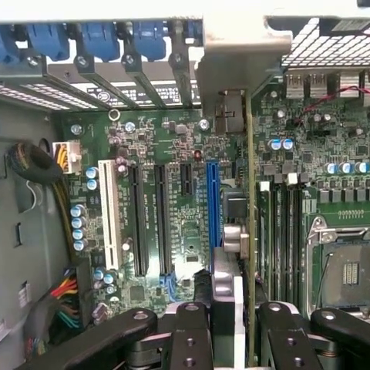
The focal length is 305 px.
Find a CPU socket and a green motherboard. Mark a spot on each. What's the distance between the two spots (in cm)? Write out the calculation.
CPU socket: at (350, 270), depth ≈ 25.7 cm
Green motherboard: at (173, 147), depth ≈ 24.1 cm
Offset across the image ≈ 18.1 cm
Depth offset = 25.7 - 24.1 = 1.6 cm
Total distance = √(offset across the image² + depth offset²) = √(18.1² + 1.6²) = 18.2 cm
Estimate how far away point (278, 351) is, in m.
0.08
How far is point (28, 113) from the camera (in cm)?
20.0
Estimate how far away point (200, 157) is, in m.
0.24
